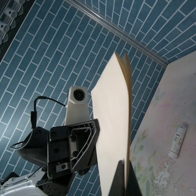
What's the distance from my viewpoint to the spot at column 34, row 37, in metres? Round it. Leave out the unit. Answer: 0.72
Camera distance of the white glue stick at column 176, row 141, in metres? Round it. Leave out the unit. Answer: 0.29
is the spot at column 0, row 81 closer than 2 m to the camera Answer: Yes.
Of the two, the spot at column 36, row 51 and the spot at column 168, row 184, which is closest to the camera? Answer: spot at column 168, row 184
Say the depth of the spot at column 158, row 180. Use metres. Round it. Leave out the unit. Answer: 0.32
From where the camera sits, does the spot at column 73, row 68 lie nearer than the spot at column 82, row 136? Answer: No.
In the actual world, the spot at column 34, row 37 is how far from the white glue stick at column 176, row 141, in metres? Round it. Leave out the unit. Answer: 0.84
